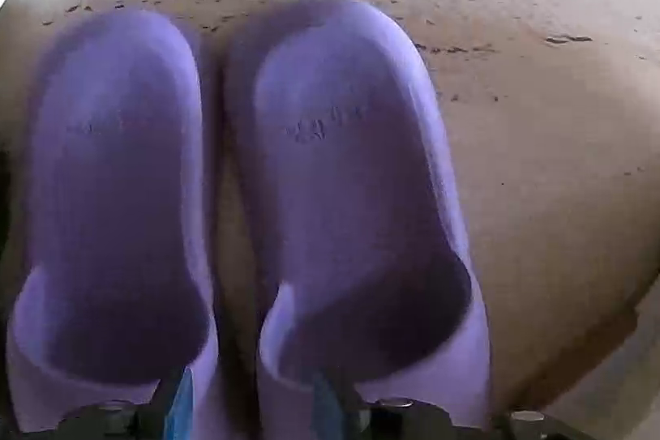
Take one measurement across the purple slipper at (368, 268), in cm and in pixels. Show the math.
True size ≈ 8.8 cm
Edges: (258, 280), (468, 258)
Size in pixels = √((468 - 258)² + (280 - 258)²) = 211 px
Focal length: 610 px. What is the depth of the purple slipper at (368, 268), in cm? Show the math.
Depth = focal length × true size / size in pixels = 610 × 8.8 / 211 = 25.4 cm
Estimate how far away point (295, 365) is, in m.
0.242
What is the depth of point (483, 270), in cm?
27.1
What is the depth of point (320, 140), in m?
0.243
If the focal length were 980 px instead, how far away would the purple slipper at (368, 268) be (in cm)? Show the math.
Depth = focal length × true size / size in pixels = 980 × 8.8 / 211 = 40.9 cm
